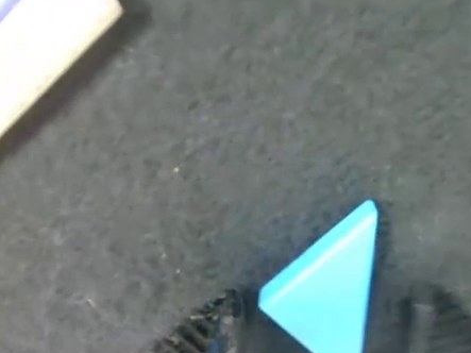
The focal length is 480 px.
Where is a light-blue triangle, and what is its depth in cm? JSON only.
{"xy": [327, 293], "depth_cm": 10.5}
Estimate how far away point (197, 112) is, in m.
0.099
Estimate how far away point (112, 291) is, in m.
0.118
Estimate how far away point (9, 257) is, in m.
0.114
